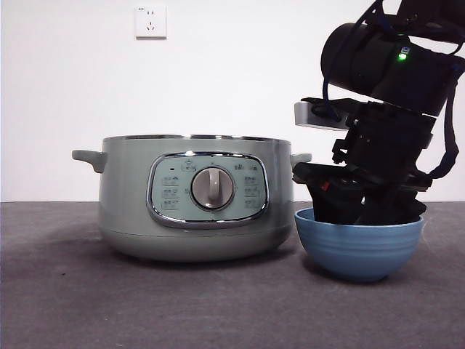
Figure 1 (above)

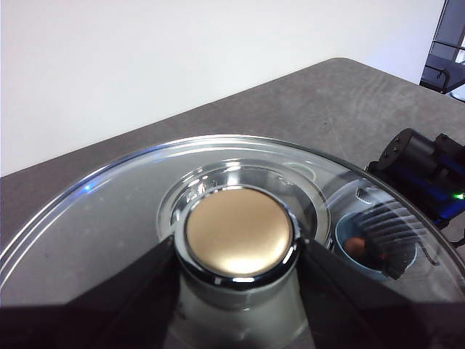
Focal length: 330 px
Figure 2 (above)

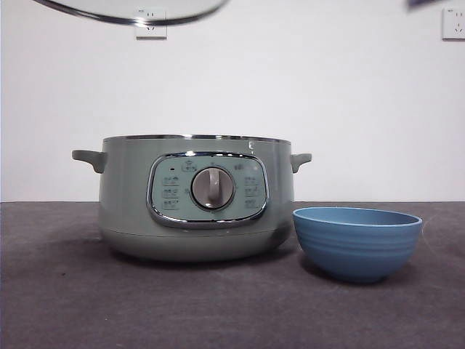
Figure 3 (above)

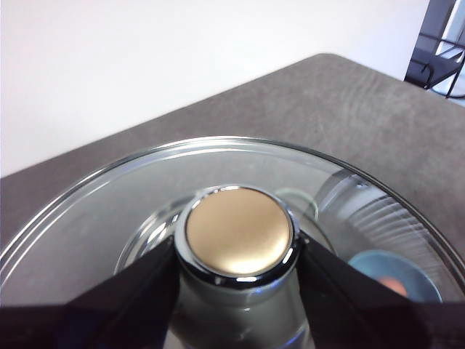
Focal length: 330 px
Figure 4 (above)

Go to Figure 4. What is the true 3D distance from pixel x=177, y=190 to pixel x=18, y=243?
88 millimeters
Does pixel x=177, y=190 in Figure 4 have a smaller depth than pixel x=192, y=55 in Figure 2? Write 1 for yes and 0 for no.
1
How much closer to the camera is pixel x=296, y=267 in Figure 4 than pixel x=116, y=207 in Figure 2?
74 millimeters
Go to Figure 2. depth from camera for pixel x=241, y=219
112 millimeters
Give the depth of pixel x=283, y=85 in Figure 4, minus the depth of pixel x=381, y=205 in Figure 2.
748 millimeters
